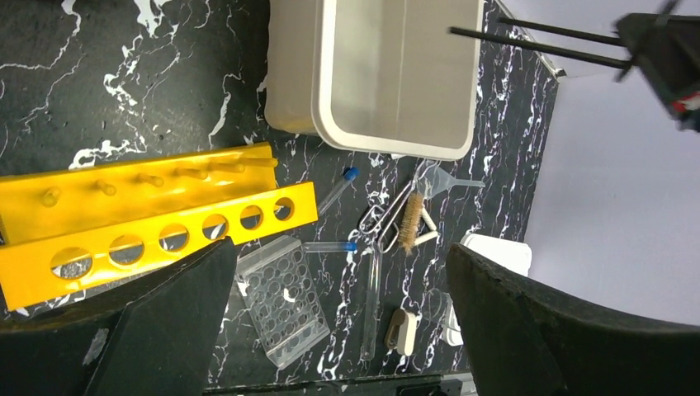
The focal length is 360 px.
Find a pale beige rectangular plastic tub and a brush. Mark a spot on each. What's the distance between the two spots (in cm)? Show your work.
Pale beige rectangular plastic tub: at (372, 72), depth ≈ 48.8 cm
Brush: at (414, 206), depth ≈ 55.5 cm
Offset across the image ≈ 19.8 cm
Depth offset = 55.5 - 48.8 = 6.7 cm
Total distance = √(offset across the image² + depth offset²) = √(19.8² + 6.7²) = 20.9 cm
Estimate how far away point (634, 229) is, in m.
0.725
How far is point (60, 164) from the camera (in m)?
0.290
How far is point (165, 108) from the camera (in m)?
0.335
